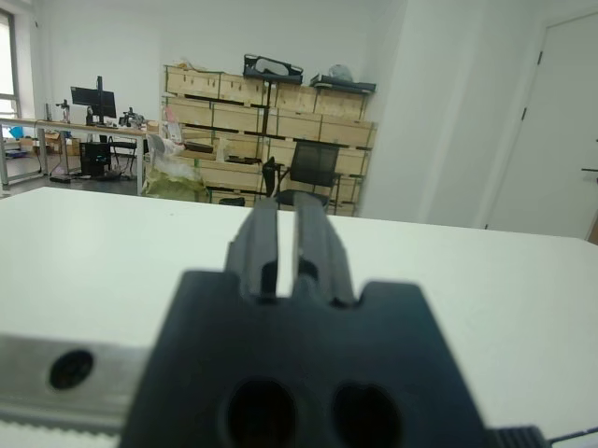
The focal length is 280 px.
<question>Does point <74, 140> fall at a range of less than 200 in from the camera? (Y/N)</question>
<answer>Y</answer>
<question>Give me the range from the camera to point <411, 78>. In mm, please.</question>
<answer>Its depth is about 2372 mm.</answer>
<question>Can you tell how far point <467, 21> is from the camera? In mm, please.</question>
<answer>The camera is 2242 mm from point <467, 21>.</answer>
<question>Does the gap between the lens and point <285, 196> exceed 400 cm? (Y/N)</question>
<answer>N</answer>
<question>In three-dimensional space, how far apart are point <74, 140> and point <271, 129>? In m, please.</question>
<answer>My estimate is 2.675 m.</answer>
